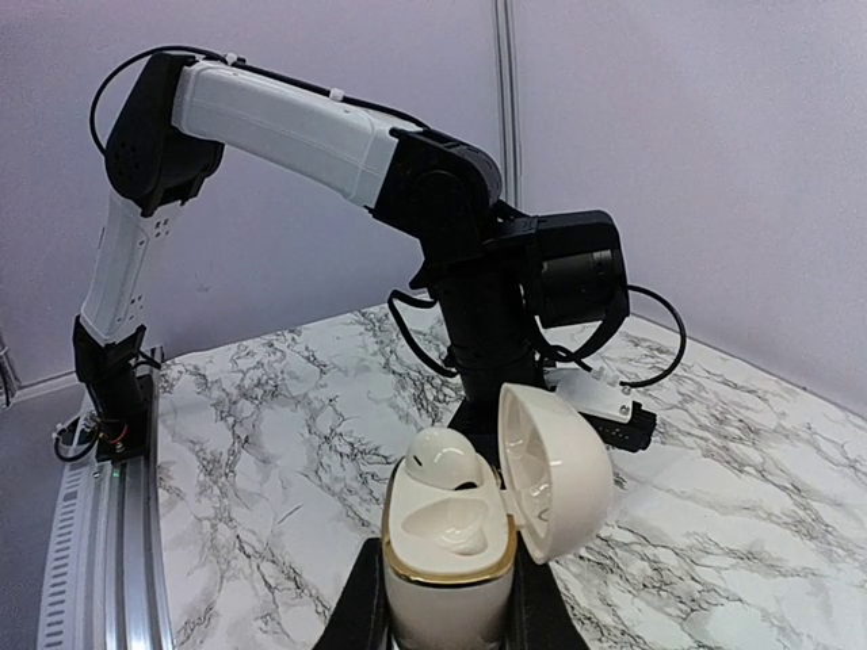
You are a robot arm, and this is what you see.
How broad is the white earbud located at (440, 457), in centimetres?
The white earbud located at (440, 457) is approximately 1.4 centimetres in width.
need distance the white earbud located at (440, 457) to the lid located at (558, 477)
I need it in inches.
Measured point to point, the white earbud located at (440, 457) and the lid located at (558, 477) are 1.2 inches apart.
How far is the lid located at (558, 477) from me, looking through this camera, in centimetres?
From where the picture was taken, the lid located at (558, 477) is about 6.5 centimetres away.
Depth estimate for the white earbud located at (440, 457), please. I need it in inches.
The estimated depth of the white earbud located at (440, 457) from the camera is 3.6 inches.
